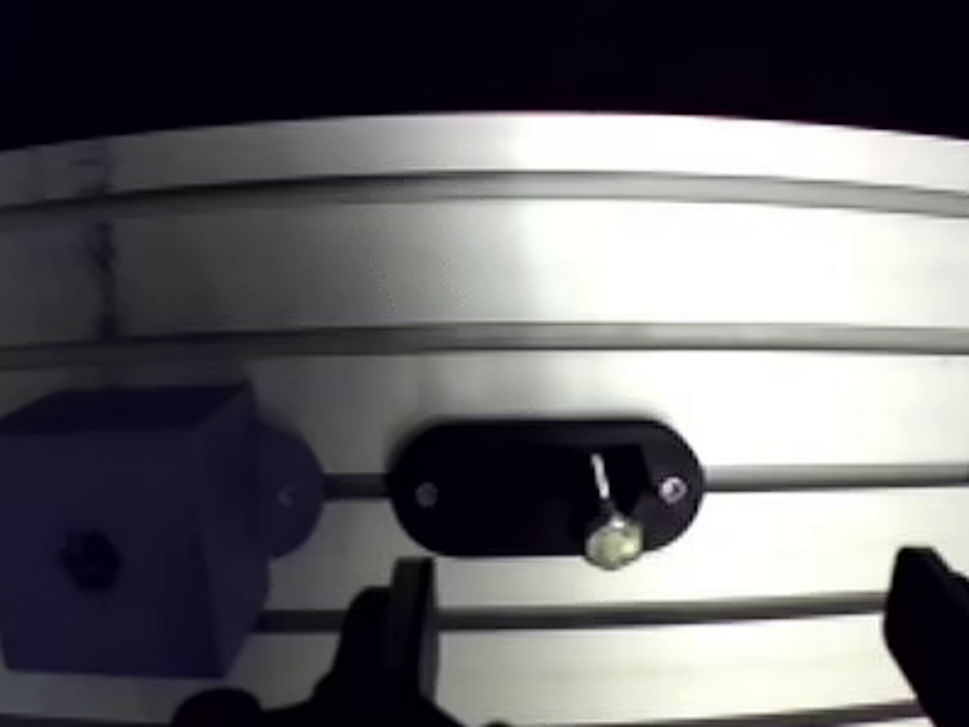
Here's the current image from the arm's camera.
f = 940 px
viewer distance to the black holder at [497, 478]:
30.5 cm
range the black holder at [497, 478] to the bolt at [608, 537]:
5.1 cm
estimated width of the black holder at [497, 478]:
4.3 cm
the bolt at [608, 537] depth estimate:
26.8 cm
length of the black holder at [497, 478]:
10.3 cm
